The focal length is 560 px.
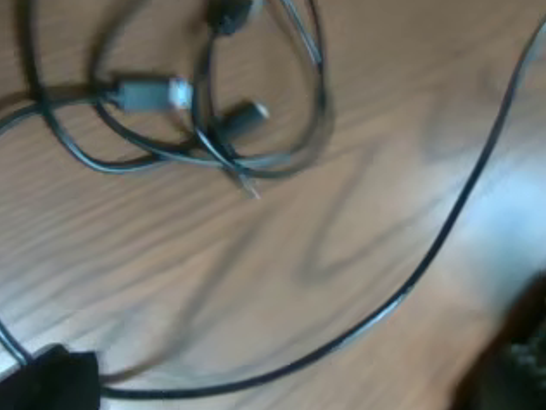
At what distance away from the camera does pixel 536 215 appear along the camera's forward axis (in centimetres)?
49.0

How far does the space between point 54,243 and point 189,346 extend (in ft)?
0.28

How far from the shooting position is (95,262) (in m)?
0.26

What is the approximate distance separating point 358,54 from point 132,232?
0.19 metres

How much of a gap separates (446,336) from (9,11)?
1.129ft

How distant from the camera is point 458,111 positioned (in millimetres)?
427

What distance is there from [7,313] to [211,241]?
101mm

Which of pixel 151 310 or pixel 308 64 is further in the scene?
pixel 308 64

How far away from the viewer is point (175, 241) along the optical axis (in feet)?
0.93

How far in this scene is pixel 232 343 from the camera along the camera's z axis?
11.93 inches

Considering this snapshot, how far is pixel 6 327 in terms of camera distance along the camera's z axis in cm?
23.9

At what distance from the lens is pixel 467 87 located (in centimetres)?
43.6

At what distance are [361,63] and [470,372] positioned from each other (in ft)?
0.81

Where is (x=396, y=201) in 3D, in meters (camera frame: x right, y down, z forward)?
(0.085, -0.003, 0.381)

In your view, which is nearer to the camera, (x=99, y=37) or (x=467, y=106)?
(x=99, y=37)

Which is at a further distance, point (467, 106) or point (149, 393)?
point (467, 106)

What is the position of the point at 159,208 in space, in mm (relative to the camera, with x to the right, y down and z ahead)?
(-55, 1, 280)

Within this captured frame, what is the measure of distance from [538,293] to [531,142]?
0.436 feet

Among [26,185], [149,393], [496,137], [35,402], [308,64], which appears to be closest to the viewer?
[35,402]

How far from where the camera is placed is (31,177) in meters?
0.25

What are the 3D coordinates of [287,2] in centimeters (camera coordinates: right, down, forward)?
(0.9, -12.1, 33.1)

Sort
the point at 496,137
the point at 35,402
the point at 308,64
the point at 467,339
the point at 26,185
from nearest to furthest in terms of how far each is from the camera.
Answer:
the point at 35,402 → the point at 26,185 → the point at 308,64 → the point at 467,339 → the point at 496,137

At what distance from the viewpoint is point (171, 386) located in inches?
11.09
